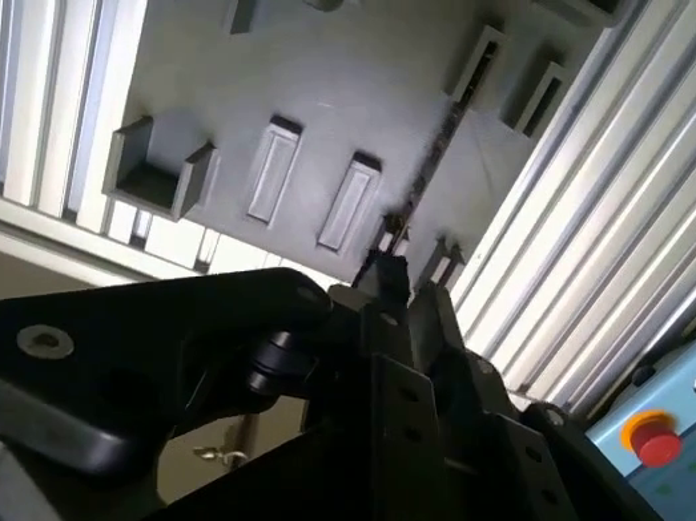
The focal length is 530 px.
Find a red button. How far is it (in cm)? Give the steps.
Position in the image: (655, 444)
Edges: (638, 427), (671, 461)
Size in pixels = √((671 - 638)² + (461 - 427)²) = 47 px
Physical size ≈ 3.0 cm
Distance from the camera = focal length × physical size / size in pixels = 530 × 3.0 / 47 = 33.8 cm
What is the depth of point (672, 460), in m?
0.378
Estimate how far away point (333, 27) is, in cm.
25.6
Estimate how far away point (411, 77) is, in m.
0.270
